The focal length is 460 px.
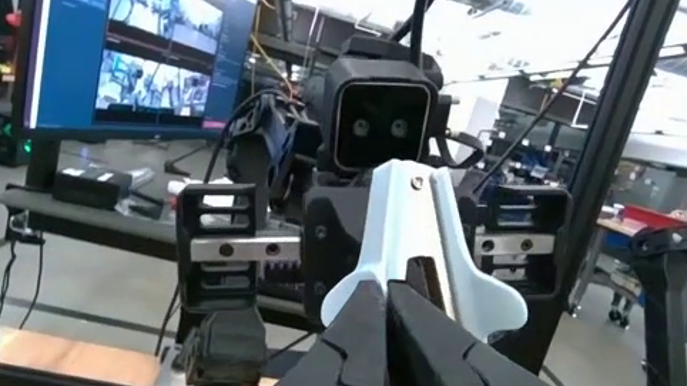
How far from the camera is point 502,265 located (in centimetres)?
22.9

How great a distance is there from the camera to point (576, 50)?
457.8cm

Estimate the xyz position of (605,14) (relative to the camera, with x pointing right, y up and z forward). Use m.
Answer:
(2.322, 1.578, 4.186)

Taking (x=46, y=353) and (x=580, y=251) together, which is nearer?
(x=580, y=251)

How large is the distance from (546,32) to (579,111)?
2.941 feet

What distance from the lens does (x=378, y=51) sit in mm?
274

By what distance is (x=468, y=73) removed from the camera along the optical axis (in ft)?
15.670

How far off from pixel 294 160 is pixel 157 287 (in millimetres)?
2591

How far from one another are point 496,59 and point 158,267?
371.5 centimetres

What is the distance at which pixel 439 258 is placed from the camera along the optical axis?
0.133m

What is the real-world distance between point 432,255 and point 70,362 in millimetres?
651

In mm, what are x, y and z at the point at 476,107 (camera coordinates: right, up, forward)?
(1403, 896, 4935)

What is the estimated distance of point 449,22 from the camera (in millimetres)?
4591

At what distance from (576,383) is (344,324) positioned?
3505 mm

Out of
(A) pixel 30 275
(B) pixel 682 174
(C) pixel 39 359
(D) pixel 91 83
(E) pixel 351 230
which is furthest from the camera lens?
(B) pixel 682 174

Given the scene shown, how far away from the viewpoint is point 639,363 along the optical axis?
3.617 m

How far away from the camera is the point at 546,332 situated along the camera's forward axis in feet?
1.761

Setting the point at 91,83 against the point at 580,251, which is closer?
the point at 580,251

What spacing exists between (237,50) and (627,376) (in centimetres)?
355.7

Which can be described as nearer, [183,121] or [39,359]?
[39,359]

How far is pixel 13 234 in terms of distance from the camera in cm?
85.4

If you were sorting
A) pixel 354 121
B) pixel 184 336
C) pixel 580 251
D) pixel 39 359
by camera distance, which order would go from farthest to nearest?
pixel 184 336, pixel 39 359, pixel 580 251, pixel 354 121

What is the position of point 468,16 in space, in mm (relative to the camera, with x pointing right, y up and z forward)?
(1201, 1699, 4547)
